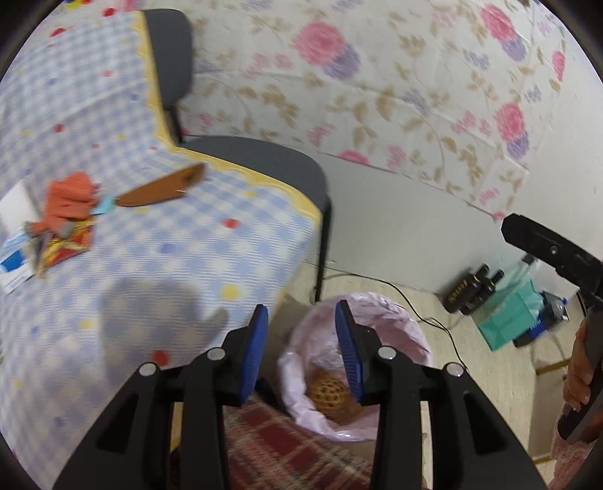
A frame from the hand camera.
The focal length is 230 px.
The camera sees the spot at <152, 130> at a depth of 34 centimetres.
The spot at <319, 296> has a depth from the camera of 57 centimetres.
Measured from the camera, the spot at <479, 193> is 48 centimetres away.
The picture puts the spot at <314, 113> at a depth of 46 centimetres.
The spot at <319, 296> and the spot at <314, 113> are 44 centimetres apart.
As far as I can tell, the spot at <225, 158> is 33 centimetres from the camera.
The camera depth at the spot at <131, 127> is 30 centimetres.
